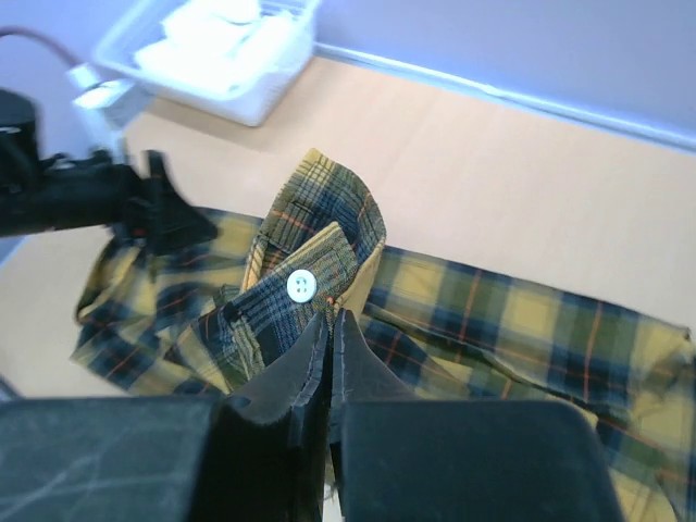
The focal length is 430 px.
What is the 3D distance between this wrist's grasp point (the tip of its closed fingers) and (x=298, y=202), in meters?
0.08

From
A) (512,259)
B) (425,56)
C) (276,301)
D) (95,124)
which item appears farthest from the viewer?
(425,56)

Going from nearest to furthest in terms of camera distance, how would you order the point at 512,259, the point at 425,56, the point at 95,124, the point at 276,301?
the point at 276,301, the point at 95,124, the point at 512,259, the point at 425,56

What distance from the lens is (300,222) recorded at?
0.20 m

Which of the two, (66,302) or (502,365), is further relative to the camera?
(66,302)

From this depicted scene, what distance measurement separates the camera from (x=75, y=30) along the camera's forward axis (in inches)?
28.30

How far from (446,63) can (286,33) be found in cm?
27.3

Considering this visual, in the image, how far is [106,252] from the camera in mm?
628

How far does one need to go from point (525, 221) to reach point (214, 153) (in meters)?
0.49

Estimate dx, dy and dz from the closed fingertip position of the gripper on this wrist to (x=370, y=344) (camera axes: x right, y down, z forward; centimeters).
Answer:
(2.8, 7.3, 34.7)

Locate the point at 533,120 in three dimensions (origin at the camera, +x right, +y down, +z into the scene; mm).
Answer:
(262, -206, 609)

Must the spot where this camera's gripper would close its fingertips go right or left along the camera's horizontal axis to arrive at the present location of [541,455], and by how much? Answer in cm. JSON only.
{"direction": "right", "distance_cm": 1.9}

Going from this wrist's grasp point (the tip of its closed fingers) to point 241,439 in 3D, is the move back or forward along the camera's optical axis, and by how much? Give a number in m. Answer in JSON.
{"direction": "back", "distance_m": 0.110}

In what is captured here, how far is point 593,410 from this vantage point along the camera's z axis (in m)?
0.42

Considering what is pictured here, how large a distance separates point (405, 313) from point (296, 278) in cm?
36.4

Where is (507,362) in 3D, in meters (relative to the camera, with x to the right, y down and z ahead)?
(0.170, 0.107, 0.465)

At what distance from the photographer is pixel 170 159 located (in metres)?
0.72

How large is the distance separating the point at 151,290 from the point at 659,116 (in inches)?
28.33

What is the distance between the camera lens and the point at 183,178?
0.70 m

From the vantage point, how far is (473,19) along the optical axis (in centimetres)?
58.0

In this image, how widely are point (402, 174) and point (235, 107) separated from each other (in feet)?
0.94

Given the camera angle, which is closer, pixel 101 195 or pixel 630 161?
pixel 101 195

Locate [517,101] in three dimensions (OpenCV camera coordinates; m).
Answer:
(0.247, -0.241, 0.632)

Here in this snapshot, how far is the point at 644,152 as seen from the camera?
0.55m

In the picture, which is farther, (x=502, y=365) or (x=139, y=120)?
(x=139, y=120)

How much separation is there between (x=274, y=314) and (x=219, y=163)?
1.914ft

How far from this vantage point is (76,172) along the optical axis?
0.40 m
